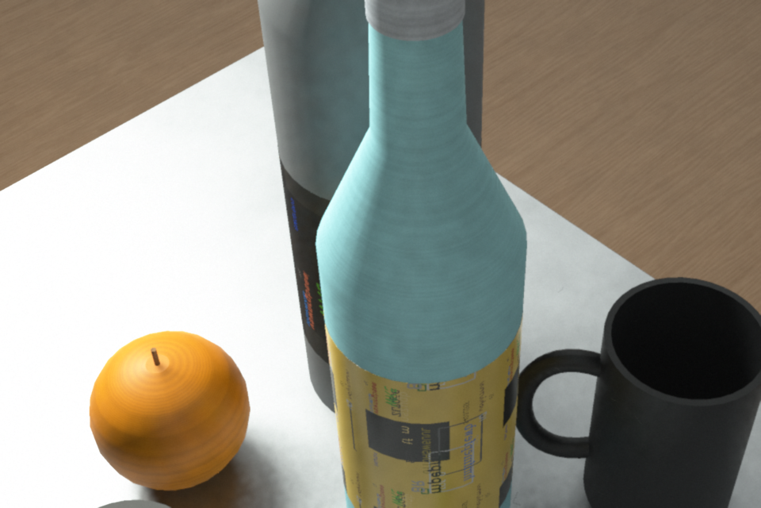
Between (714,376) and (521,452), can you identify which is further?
(521,452)

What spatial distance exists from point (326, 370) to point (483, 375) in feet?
0.53

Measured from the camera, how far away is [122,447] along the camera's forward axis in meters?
0.54

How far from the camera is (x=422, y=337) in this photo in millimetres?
418

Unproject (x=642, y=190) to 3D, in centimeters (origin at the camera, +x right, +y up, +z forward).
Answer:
(37.2, 9.0, 172.1)

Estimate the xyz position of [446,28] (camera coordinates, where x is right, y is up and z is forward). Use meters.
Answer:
(0.019, 0.066, 0.356)

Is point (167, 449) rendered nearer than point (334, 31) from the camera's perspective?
No

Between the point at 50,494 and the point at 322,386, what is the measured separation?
142mm

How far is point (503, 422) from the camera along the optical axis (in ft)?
1.57

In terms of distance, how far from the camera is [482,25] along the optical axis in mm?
468

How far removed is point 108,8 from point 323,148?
5.629 feet

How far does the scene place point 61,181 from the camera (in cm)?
74.3

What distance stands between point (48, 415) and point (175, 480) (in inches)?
4.07

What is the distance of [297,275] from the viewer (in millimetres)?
565

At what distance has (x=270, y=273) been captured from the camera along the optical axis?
2.238ft

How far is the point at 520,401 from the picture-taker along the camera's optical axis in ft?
1.75

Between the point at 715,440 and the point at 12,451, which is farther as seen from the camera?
the point at 12,451
